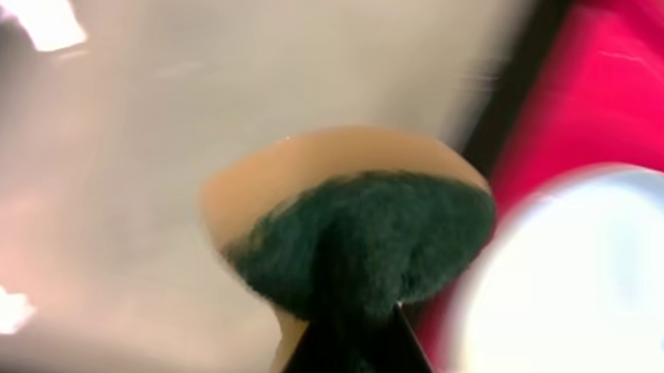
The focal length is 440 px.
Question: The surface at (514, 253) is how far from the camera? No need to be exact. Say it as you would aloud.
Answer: Twenty-two centimetres.

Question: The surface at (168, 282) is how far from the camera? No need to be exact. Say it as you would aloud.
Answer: Eighteen centimetres.

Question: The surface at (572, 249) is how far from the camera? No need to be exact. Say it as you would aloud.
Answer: Twenty-four centimetres.

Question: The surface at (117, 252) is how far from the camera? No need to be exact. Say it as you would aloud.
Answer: Seventeen centimetres.

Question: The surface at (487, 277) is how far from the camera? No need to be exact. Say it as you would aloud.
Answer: Twenty-two centimetres.

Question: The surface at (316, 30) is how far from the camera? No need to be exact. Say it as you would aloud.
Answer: Seventeen centimetres.

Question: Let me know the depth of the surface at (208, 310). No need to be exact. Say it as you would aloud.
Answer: Eighteen centimetres.

